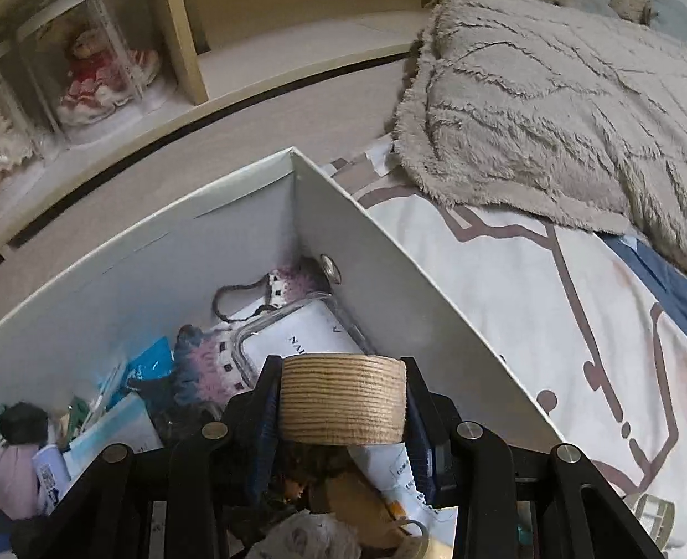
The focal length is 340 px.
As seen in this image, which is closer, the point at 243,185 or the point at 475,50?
the point at 243,185

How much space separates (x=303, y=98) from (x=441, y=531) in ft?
1.516

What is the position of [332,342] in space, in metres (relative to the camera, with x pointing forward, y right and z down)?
(0.197, -0.006, 0.036)

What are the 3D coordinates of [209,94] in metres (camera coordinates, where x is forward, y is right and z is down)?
(0.367, -0.171, -0.236)

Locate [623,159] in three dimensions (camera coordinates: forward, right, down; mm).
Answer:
(238, 276, -118)

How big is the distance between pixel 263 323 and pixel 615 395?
10.77 inches

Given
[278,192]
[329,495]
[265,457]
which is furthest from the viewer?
[278,192]

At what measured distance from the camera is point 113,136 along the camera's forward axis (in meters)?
0.341

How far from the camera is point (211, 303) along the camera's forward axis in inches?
8.03

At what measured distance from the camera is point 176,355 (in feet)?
0.545

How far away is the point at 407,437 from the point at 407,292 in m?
0.062

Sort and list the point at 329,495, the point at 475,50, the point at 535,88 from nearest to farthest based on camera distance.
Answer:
the point at 329,495 → the point at 535,88 → the point at 475,50

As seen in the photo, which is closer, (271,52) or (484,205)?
(484,205)

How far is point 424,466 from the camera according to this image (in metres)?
0.072

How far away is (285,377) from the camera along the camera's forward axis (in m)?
0.101

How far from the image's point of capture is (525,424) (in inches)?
4.16

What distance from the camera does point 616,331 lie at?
22.2 centimetres

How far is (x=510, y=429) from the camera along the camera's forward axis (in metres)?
0.115

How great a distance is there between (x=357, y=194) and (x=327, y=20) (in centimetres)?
55.3

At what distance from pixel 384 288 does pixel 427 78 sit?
0.955 feet

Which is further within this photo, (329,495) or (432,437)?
(329,495)

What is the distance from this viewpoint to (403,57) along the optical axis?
0.471m

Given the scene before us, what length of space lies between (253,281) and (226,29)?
551 millimetres
